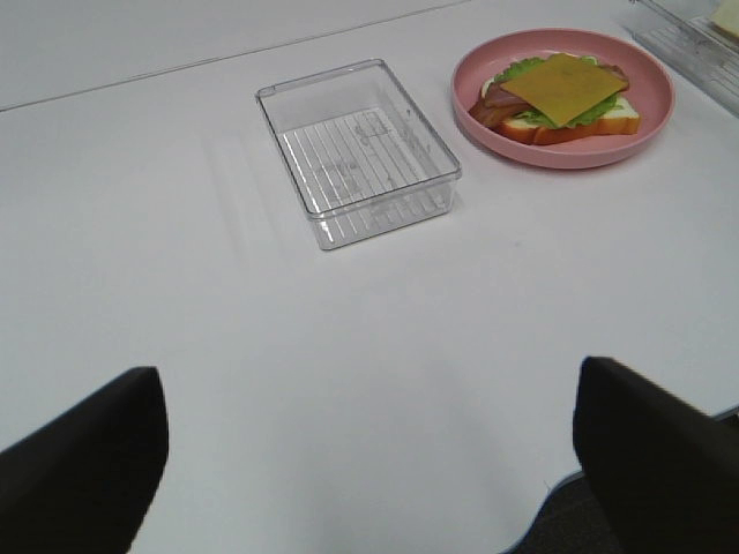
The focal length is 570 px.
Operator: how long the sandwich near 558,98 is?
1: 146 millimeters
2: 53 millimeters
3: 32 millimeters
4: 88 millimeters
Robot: 1
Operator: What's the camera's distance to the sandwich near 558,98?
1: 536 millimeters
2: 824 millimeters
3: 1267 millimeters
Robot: 1
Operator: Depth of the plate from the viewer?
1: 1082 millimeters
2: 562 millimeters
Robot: 2
